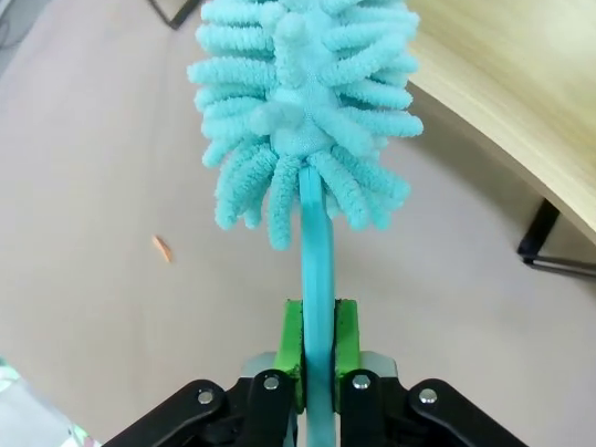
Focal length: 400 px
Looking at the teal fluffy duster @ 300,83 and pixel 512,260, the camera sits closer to the teal fluffy duster @ 300,83.
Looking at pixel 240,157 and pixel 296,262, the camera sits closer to pixel 240,157.
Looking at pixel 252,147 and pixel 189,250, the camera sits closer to pixel 252,147.
